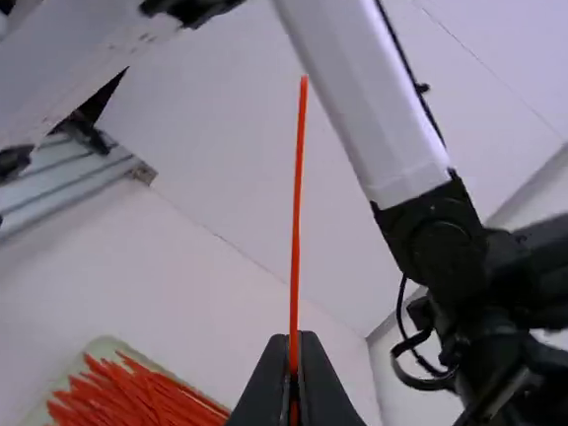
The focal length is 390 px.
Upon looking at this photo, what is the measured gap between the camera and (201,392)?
0.494 metres

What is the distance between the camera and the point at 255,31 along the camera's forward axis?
2.350 feet

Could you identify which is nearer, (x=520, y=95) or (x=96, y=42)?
(x=96, y=42)

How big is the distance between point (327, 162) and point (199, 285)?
0.349 m

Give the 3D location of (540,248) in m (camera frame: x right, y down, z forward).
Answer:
(0.166, 0.023, 0.243)

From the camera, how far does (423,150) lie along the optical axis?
22.7cm

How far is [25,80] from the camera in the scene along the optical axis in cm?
26.2

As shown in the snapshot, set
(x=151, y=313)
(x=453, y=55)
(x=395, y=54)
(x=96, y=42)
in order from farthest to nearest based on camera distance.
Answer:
(x=453, y=55) > (x=151, y=313) > (x=96, y=42) > (x=395, y=54)

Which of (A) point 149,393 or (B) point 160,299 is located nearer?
(A) point 149,393

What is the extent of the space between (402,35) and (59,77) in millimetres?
621

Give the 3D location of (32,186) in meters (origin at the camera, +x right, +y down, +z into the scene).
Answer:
(-0.353, -0.037, 0.546)

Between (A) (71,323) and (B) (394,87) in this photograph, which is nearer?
(B) (394,87)

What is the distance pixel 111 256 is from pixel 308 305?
0.450 m

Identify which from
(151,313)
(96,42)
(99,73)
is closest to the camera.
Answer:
(96,42)

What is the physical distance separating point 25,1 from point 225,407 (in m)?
0.470

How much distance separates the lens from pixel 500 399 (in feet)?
0.623

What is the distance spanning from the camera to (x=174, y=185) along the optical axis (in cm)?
82.7

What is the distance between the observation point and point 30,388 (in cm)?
37.9

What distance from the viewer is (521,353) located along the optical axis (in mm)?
184

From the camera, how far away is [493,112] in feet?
2.417

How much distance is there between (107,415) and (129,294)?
0.190 metres

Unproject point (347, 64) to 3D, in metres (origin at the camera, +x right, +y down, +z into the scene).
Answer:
(0.037, -0.086, 0.223)

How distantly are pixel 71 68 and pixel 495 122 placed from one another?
2.434ft
